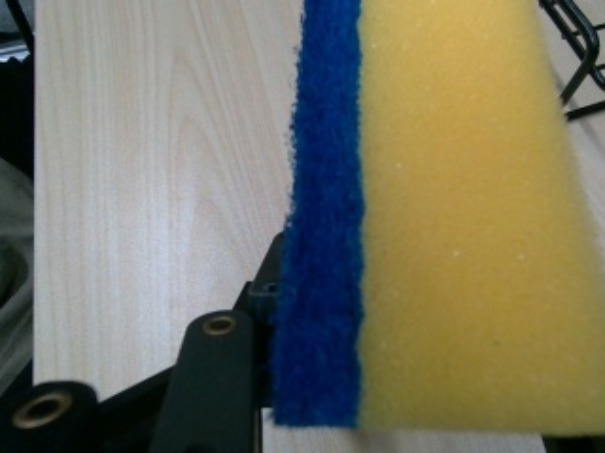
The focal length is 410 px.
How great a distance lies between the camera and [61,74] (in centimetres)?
21.2

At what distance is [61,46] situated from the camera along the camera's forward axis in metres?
0.220

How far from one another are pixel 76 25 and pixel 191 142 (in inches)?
4.07

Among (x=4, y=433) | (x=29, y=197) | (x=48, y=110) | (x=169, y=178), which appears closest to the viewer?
(x=4, y=433)

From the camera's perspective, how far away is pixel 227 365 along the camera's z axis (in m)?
0.069

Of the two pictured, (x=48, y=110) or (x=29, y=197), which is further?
(x=29, y=197)

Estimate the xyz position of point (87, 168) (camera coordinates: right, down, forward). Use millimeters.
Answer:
(-93, -25, 188)

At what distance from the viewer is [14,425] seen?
0.062 m

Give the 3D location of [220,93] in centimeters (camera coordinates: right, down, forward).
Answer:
(-3.8, -6.3, 19.8)

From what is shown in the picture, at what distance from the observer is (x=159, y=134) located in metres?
0.191

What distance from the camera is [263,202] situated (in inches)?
6.79

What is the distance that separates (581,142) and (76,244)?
21.6cm

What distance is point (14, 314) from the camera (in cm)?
26.8

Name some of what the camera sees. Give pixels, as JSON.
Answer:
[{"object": "sponge", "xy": [471, 216]}]

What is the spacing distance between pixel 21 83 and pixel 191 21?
0.657ft

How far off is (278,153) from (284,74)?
0.045m

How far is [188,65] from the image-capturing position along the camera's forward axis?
0.207m

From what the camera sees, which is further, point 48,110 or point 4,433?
point 48,110
